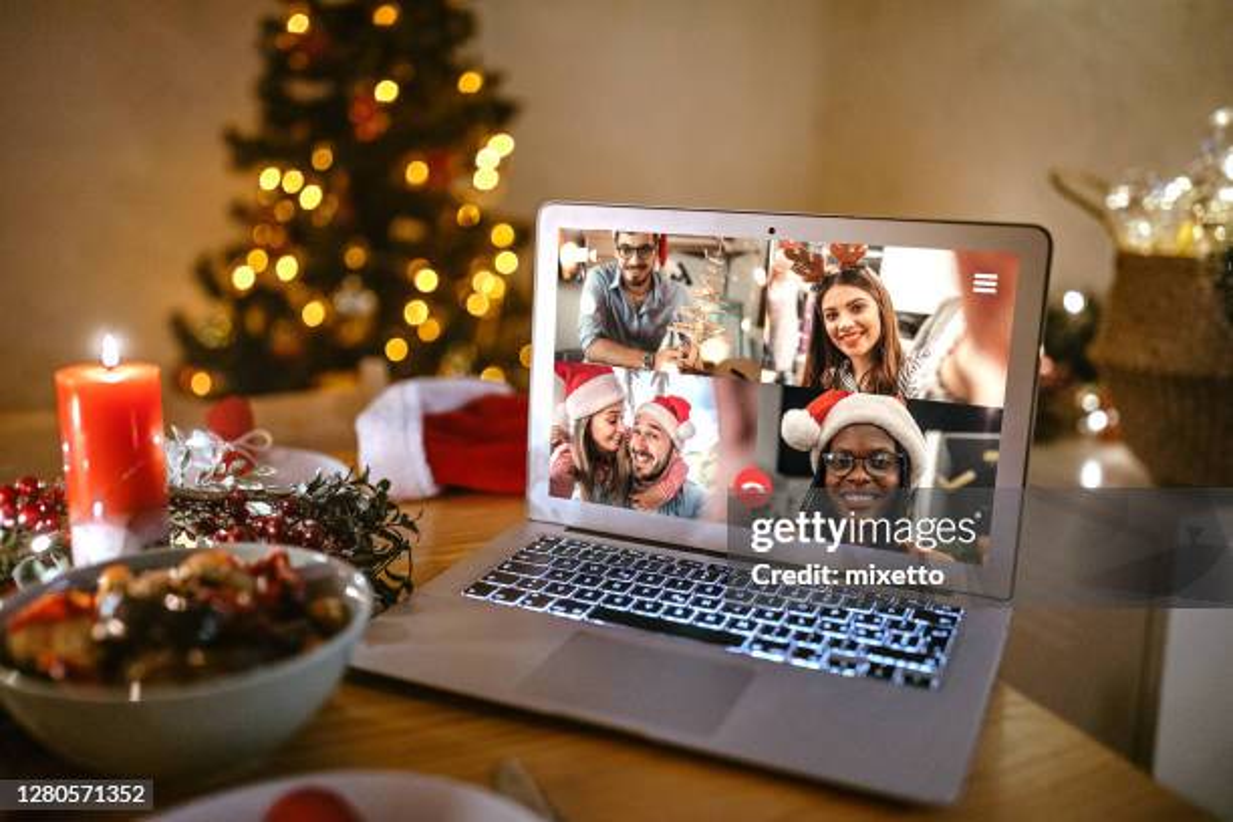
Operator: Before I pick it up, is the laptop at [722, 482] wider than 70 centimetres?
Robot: No
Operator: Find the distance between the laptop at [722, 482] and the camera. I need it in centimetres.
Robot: 96.4 centimetres
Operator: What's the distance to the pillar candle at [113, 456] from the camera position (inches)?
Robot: 33.2 inches
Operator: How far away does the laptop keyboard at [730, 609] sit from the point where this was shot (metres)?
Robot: 0.877 metres
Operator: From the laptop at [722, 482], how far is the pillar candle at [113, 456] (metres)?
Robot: 0.371 metres
